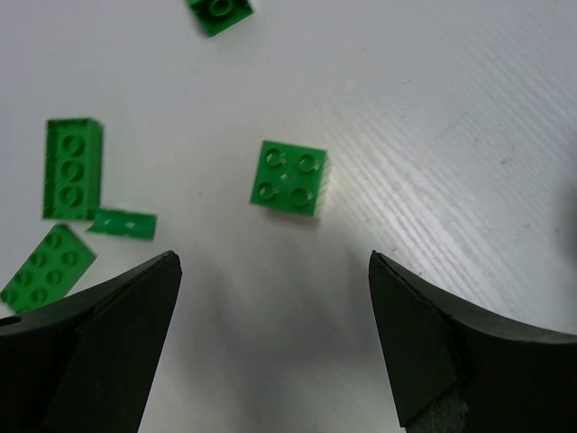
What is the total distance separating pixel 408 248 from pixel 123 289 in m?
0.143

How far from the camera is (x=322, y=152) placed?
0.161 meters

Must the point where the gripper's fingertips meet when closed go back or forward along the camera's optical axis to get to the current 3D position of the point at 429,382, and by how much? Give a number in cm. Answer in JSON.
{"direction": "back", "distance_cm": 6.2}

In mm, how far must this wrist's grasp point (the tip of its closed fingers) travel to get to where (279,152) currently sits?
50

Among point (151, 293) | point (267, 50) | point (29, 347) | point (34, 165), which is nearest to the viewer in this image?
point (29, 347)

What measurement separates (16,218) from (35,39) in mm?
122

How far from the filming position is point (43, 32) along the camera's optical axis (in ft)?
0.773

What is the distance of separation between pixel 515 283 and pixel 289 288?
118 millimetres

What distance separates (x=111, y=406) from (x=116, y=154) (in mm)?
170

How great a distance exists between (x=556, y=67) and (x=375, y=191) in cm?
11.1

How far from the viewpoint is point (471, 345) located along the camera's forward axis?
6.8 cm

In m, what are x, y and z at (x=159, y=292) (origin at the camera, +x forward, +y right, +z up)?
(0.127, -0.047, -0.026)

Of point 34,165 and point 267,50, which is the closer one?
point 267,50

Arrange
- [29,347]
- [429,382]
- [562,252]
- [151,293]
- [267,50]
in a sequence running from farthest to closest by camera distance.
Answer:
[267,50], [562,252], [151,293], [429,382], [29,347]

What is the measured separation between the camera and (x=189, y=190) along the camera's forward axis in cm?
21.3

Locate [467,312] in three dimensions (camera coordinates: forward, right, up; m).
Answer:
(0.086, 0.044, -0.022)

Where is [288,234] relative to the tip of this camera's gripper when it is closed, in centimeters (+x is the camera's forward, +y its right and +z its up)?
(5.3, 0.6, 1.0)

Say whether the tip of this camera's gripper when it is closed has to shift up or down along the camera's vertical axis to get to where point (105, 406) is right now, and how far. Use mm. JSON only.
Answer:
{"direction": "down", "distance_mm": 31}

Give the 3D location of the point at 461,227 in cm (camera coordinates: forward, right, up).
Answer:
(18.6, 9.1, -0.3)

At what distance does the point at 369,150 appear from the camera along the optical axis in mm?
195

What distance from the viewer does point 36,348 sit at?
0.066 metres

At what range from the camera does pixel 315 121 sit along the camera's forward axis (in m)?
0.201

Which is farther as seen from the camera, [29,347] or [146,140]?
[146,140]

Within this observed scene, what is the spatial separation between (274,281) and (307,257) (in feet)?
0.078

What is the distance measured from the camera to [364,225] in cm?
19.5

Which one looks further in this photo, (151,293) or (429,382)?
(151,293)

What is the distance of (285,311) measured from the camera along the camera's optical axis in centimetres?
20.1
